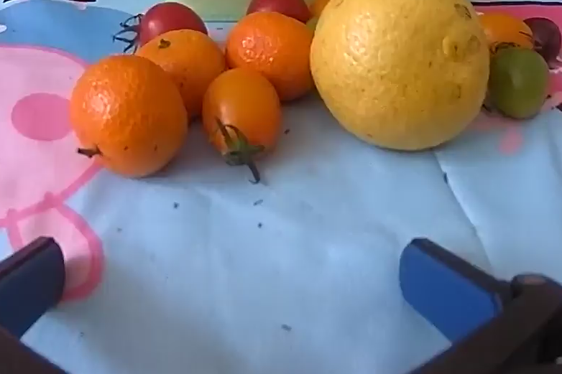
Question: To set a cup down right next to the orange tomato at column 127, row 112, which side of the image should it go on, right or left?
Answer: left

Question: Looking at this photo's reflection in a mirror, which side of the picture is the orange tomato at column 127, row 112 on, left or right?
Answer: right

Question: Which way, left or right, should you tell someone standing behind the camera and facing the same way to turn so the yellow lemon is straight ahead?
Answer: right

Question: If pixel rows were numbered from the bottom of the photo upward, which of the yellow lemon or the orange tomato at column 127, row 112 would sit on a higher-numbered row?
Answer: the yellow lemon

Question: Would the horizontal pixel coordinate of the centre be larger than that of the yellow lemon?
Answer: no

